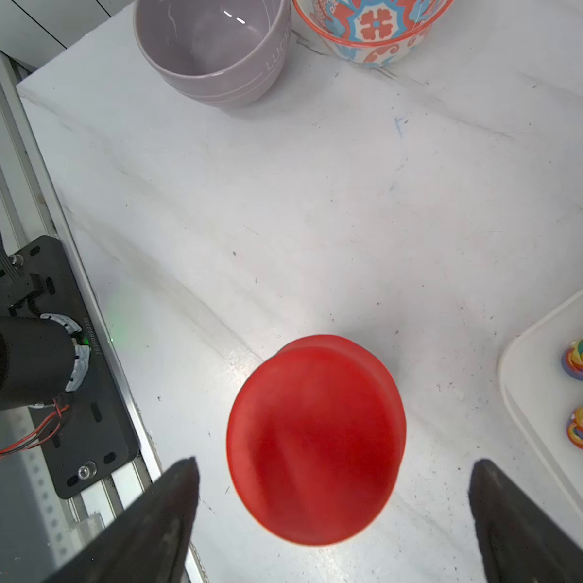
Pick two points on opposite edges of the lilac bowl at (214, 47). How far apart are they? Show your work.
Actual size ≈ 10.2 cm
Edges: (143, 53), (285, 53)
Apparent size = 285 − 143 = 142 px
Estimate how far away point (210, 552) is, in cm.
24.3
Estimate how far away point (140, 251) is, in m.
0.282
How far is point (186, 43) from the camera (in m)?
0.262
